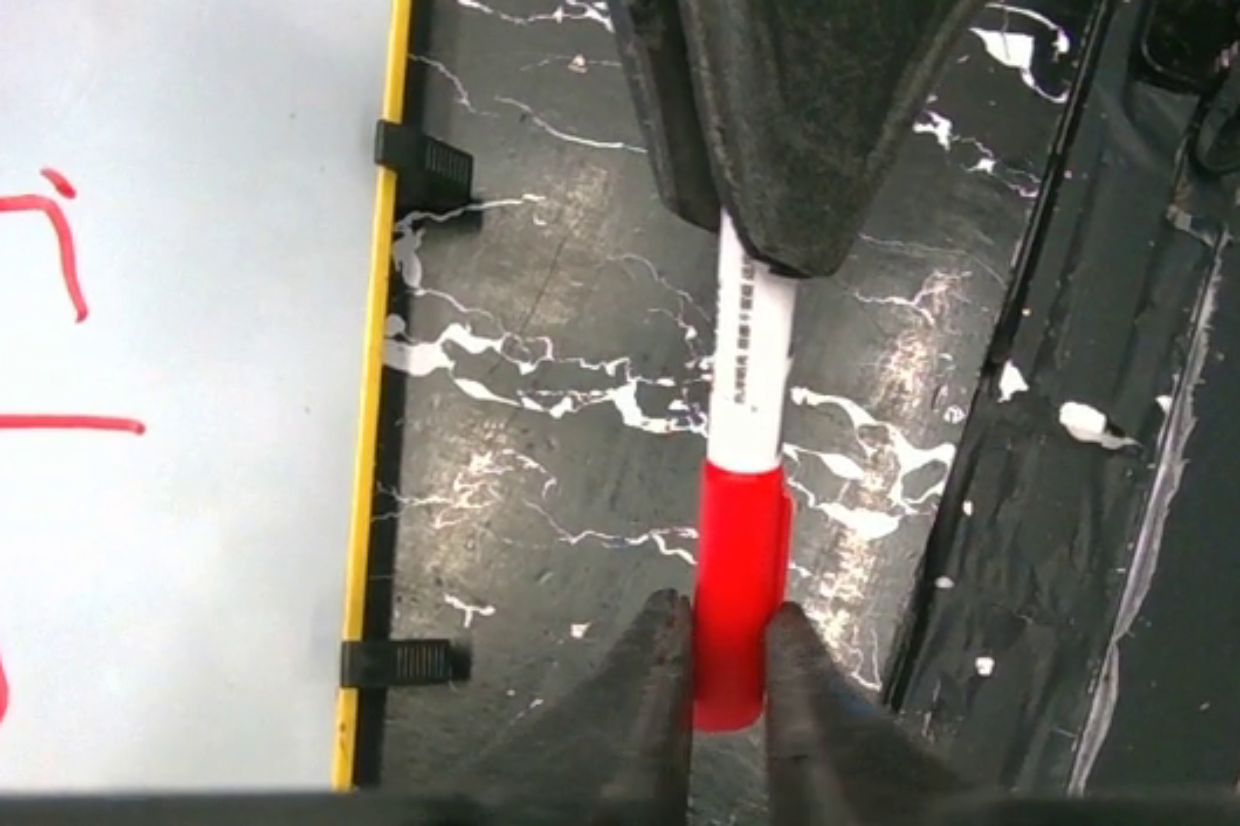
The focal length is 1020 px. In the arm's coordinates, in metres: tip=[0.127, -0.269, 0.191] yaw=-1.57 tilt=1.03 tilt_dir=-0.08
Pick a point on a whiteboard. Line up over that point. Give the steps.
Whiteboard: pixel (80, 94)
Going straight down, the gripper lands at: (654, 628)
Gap right in the image ≈ -0.136 m
Gap up in the image ≈ 0.115 m
Image right, in the arm's axes = (cos(yaw), sin(yaw)) = (cos(-1.57), sin(-1.57)) = (0.001, -1.000)
Image up, in the arm's axes = (-sin(yaw), cos(yaw)) = (1.000, 0.001)
Move = gap right × image right + gap up × image up = -0.136 × (0.001, -1.000) + 0.115 × (1.000, 0.001) = (0.115, 0.136) m
New position = tip + move = (0.127, -0.269) + (0.115, 0.136) = (0.242, -0.133) m
Distance to move = √(0.115² + 0.136²) = 0.178 m
Lined up before the move (within 0.02 m)? 0.178 ≥ 0.02, so no
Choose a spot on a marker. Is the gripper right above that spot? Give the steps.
Marker: pixel (742, 492)
Going straight down, the gripper lands at: (654, 628)
Gap right in the image ≈ 0.000 m
Gap up in the image ≈ 0.015 m
Image right, in the arm's axes = (cos(yaw), sin(yaw)) = (cos(-1.57), sin(-1.57)) = (0.001, -1.000)
Image up, in the arm's axes = (-sin(yaw), cos(yaw)) = (1.000, 0.001)
Move = gap right × image right + gap up × image up = 0.000 × (0.001, -1.000) + 0.015 × (1.000, 0.001) = (0.015, 0.000) m
New position = tip + move = (0.127, -0.269) + (0.015, 0.000) = (0.142, -0.269) m
Distance to move = √(0.015² + 0.000²) = 0.015 m
Lined up (within 0.02 m)? 0.015 < 0.02, so yes
